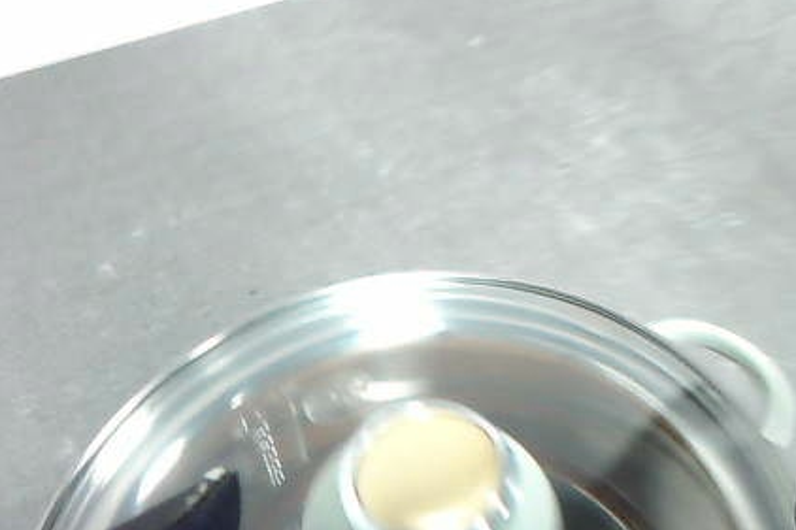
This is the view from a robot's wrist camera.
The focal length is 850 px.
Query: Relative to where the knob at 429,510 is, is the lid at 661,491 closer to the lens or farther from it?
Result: farther
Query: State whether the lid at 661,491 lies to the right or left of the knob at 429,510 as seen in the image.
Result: right
